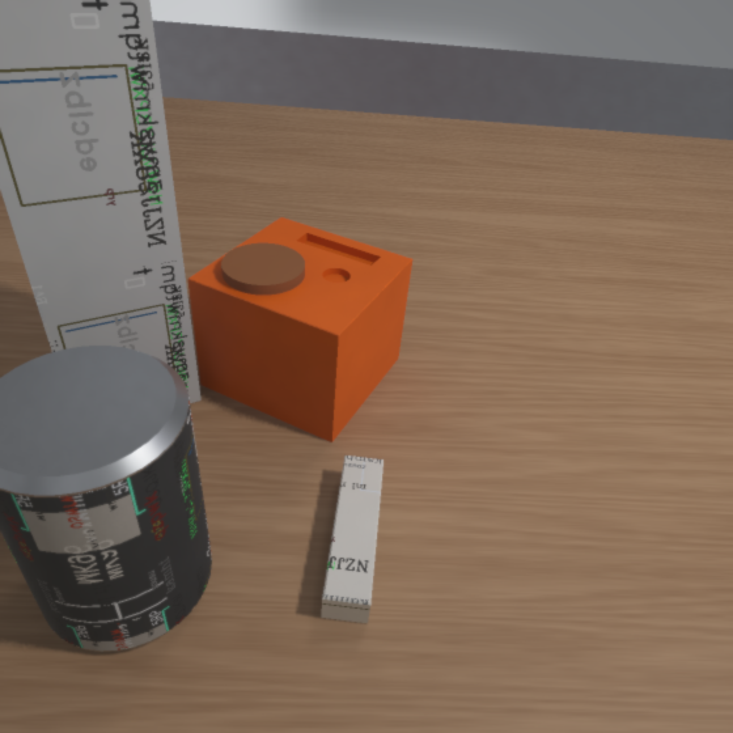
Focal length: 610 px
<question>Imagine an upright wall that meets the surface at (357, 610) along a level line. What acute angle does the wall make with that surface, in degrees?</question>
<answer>0 degrees</answer>
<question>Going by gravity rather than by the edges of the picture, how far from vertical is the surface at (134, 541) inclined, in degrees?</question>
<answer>0 degrees</answer>
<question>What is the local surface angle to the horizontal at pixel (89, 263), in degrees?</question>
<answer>90 degrees</answer>
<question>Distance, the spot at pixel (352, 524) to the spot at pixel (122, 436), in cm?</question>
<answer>12.9 centimetres</answer>
